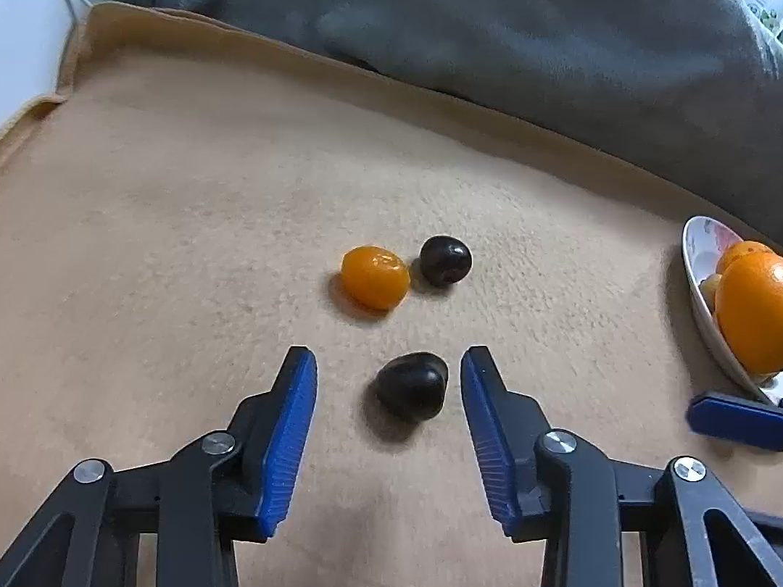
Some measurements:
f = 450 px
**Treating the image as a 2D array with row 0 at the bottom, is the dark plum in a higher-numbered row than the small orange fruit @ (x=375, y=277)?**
No

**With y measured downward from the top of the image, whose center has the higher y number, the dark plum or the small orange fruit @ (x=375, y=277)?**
The dark plum

